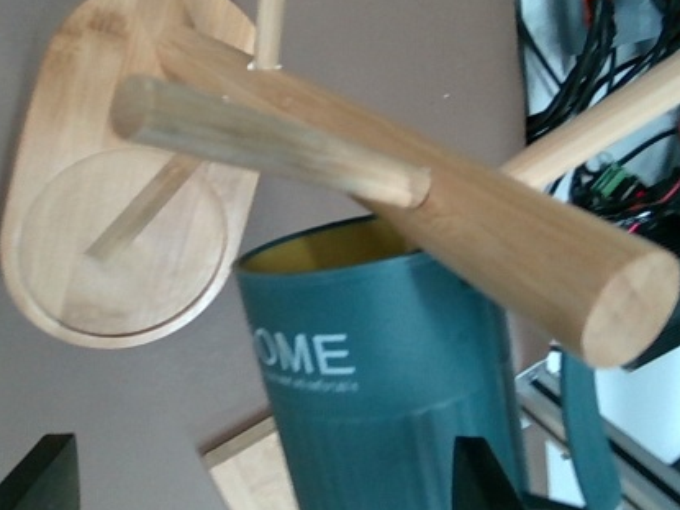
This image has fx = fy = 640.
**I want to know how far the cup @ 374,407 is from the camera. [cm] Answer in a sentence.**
The distance between the lens and the cup @ 374,407 is 16.7 cm.

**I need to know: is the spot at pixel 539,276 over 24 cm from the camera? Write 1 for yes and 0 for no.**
0

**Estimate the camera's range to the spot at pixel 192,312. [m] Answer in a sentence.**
The spot at pixel 192,312 has a depth from the camera of 0.402 m.

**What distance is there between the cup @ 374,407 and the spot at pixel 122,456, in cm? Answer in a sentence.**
Measured in 3D, the distance from the cup @ 374,407 to the spot at pixel 122,456 is 32.9 cm.

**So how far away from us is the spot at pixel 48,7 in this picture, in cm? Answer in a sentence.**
The distance from the camera to the spot at pixel 48,7 is 29.7 cm.

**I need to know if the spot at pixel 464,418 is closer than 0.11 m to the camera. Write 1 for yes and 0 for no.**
0

